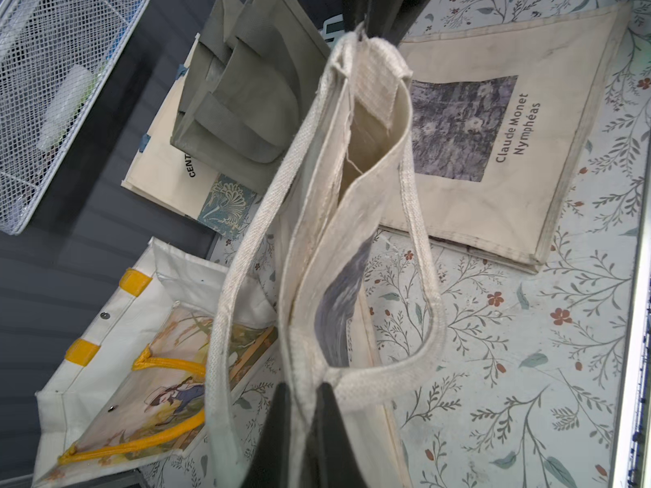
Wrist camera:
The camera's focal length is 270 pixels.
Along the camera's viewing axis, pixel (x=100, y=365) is 41.4 centimetres out.
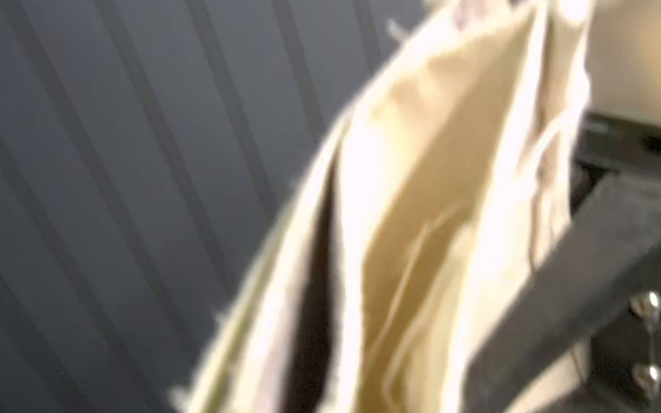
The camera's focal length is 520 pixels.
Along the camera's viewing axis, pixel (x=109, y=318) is 52.8 centimetres out.
